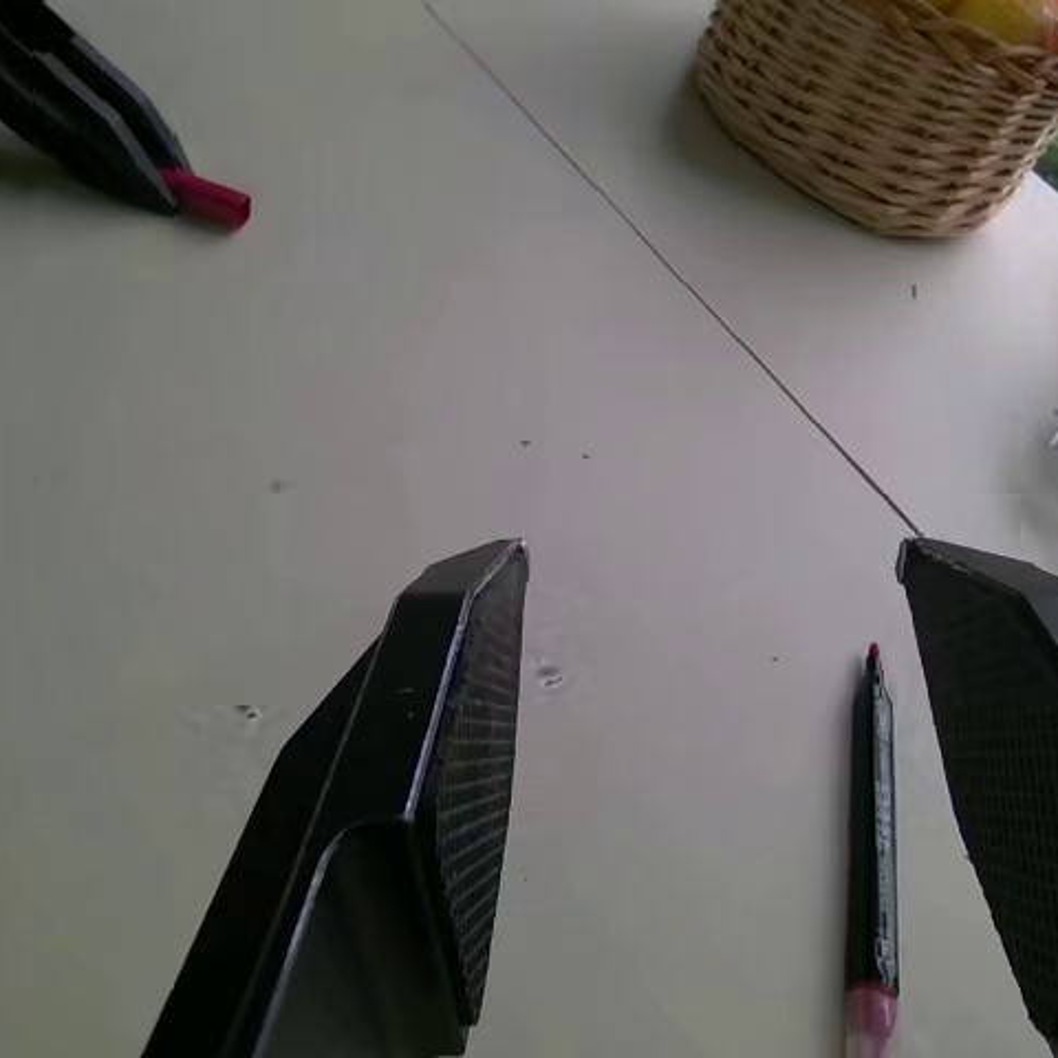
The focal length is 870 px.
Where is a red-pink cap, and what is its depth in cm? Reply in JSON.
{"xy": [217, 203], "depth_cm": 31.0}
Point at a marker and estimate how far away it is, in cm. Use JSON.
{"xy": [873, 959], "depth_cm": 21.5}
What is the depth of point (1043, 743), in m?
0.07
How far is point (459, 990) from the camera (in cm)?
6.9
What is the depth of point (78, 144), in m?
0.29
